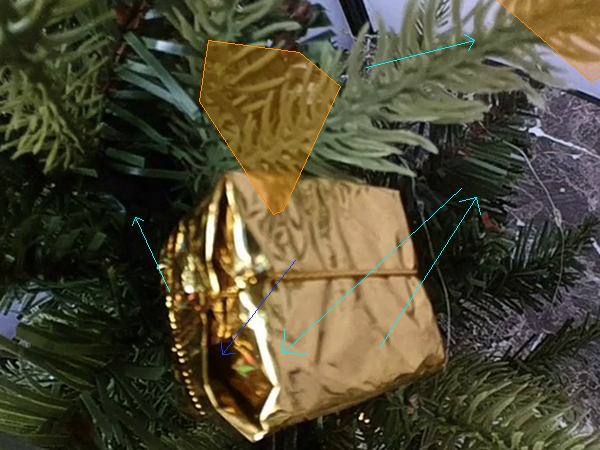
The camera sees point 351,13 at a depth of 0.675 m.
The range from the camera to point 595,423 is 0.247 m.
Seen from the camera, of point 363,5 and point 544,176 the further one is point 363,5.
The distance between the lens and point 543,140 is 0.411 m.
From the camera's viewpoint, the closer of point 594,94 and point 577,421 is point 577,421.
